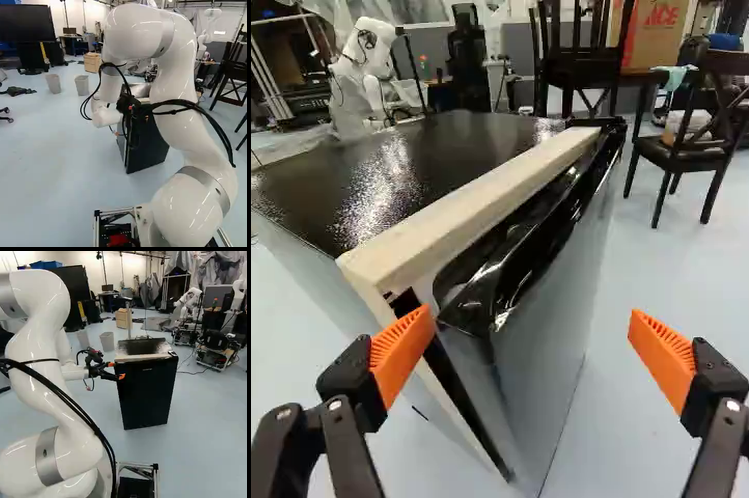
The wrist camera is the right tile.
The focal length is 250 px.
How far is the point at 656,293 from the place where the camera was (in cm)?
109.4

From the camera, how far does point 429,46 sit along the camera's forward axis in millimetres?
2879

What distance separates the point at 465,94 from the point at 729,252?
2535 millimetres

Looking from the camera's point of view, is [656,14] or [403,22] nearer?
[656,14]

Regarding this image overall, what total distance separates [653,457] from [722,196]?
1.954 meters

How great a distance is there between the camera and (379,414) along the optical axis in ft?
0.399

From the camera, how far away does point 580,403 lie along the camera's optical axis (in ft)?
2.572

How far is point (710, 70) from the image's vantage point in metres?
0.974

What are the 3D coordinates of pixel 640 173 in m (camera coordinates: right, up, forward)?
(1.310, 0.701, 2.170)

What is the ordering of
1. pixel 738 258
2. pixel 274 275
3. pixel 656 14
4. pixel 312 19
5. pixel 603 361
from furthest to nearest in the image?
pixel 312 19 → pixel 656 14 → pixel 274 275 → pixel 738 258 → pixel 603 361

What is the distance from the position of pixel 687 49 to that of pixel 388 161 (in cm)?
368.9

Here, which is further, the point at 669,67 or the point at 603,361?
the point at 669,67

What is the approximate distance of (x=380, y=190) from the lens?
289mm

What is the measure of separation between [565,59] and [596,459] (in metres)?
2.379

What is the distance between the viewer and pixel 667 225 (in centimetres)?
150.3

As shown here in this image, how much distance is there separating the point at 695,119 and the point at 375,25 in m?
2.211

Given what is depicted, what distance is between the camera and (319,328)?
4.044 ft

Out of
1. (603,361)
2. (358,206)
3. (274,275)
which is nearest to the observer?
(358,206)

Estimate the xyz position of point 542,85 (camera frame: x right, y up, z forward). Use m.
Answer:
(0.400, 1.483, 2.269)

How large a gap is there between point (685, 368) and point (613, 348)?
94.9cm

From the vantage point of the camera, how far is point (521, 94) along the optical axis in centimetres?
306.7

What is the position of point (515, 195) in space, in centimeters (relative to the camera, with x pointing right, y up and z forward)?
(1.8, 5.6, 26.6)

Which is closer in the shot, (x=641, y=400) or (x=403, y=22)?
(x=641, y=400)
